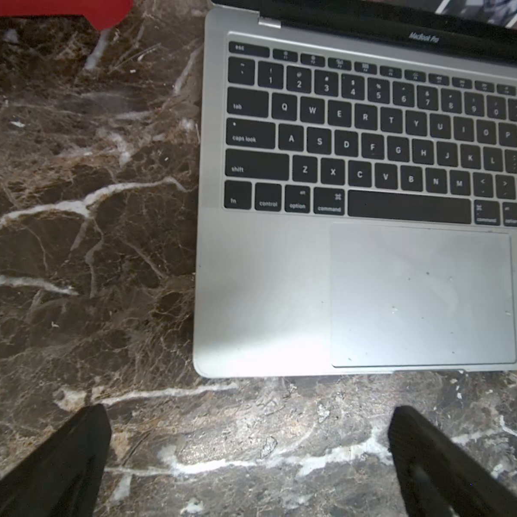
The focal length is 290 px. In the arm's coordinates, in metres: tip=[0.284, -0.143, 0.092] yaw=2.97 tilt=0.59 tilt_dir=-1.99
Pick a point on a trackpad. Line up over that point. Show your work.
Trackpad: at (421, 286)
Spot straight below the gripper: (225, 363)
Error right in the picture ≈ 0.130 m
Error up in the picture ≈ 0.043 m
Picture right, in the arm's axes = (cos(yaw), sin(yaw)) = (cos(2.97), sin(2.97)) = (-0.985, 0.171)
Picture up, in the arm's axes = (-sin(yaw), cos(yaw)) = (-0.171, -0.985)
Move = error right × picture right + error up × picture up = 0.130 × (-0.985, 0.171) + 0.043 × (-0.171, -0.985) = (-0.135, -0.020) m
Goal = tip + move = (0.284, -0.143) + (-0.135, -0.020) = (0.149, -0.163) m
Distance to move = √((-0.135)² + (-0.020)²) = 0.136 m
Lined up already (within 0.02 m)? 0.136 ≥ 0.02, so no
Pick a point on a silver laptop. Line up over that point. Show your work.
Silver laptop: at (401, 218)
Spot straight below the gripper: (225, 363)
Error right in the picture ≈ 0.116 m
Error up in the picture ≈ 0.085 m
Picture right, in the arm's axes = (cos(yaw), sin(yaw)) = (cos(2.97), sin(2.97)) = (-0.985, 0.171)
Picture up, in the arm's axes = (-sin(yaw), cos(yaw)) = (-0.171, -0.985)
Move = error right × picture right + error up × picture up = 0.116 × (-0.985, 0.171) + 0.085 × (-0.171, -0.985) = (-0.129, -0.064) m
Goal = tip + move = (0.284, -0.143) + (-0.129, -0.064) = (0.155, -0.207) m
Distance to move = √((-0.129)² + (-0.064)²) = 0.144 m
Lined up already (within 0.02 m)? 0.144 ≥ 0.02, so no
